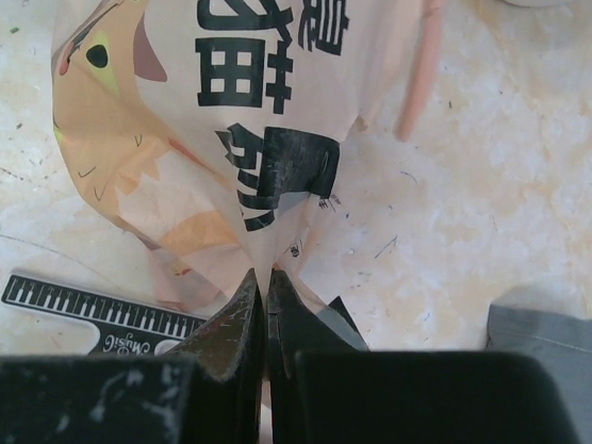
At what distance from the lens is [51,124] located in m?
0.238

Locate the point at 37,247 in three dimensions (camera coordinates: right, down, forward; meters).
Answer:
(-0.152, 0.015, 0.238)

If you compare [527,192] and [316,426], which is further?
[527,192]

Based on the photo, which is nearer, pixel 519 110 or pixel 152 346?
pixel 152 346

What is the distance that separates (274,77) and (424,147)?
23.6 centimetres

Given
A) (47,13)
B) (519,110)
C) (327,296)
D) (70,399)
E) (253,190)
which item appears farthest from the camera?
(519,110)

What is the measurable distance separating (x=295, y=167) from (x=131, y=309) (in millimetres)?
175

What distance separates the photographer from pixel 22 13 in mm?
231

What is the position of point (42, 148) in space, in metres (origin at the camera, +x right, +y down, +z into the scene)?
(-0.149, -0.043, 0.237)

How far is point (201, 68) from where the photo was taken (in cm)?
10.4

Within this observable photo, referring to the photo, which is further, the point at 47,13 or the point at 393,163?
the point at 393,163

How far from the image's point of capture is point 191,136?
0.379 feet

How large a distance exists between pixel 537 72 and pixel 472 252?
0.159m

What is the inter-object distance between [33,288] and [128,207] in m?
0.127

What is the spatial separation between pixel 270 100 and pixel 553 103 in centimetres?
34.1

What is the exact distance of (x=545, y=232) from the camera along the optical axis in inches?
14.10

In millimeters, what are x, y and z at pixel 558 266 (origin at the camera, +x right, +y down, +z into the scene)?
(225, 38, 364)

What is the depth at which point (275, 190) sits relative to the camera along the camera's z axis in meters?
0.115

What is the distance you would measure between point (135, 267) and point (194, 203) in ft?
0.439

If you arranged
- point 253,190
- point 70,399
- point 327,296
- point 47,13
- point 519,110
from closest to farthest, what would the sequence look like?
point 70,399, point 253,190, point 47,13, point 327,296, point 519,110

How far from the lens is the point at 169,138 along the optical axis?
0.419 ft

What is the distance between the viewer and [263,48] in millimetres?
102

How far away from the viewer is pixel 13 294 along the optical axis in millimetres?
226
